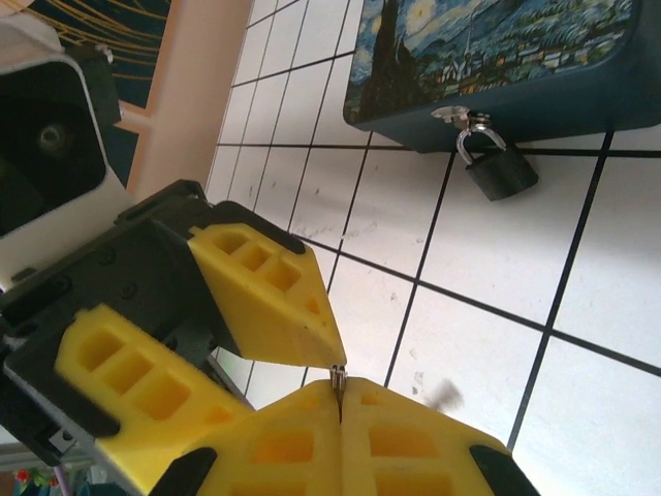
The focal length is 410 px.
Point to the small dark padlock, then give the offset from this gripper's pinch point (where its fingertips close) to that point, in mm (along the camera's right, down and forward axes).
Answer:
(498, 171), offset (96, -82, 145)

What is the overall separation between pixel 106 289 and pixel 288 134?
0.397m

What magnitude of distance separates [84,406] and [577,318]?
0.727 feet

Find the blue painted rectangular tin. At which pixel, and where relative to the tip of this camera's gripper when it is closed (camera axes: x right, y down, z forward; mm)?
(496, 53), offset (77, -129, 99)

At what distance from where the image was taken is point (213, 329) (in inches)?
6.66

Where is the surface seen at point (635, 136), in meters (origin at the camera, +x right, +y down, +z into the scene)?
(0.156, -0.059, 0.206)

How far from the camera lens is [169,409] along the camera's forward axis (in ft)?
0.335

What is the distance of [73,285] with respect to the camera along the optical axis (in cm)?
12.7

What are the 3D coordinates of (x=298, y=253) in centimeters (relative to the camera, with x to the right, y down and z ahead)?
(-1.0, 0.0, 13.7)

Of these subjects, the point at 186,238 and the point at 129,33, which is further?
the point at 129,33

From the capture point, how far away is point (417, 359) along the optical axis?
290 mm

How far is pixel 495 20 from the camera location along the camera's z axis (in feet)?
0.640

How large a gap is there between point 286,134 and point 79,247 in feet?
1.285

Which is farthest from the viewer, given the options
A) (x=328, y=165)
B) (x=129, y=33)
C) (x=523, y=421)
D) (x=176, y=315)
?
(x=129, y=33)

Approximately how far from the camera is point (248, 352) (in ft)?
0.529

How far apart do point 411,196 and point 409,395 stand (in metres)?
0.149

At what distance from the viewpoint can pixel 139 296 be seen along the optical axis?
0.144 metres

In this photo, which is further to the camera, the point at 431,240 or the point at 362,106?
the point at 431,240

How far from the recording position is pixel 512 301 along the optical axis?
24.2 cm
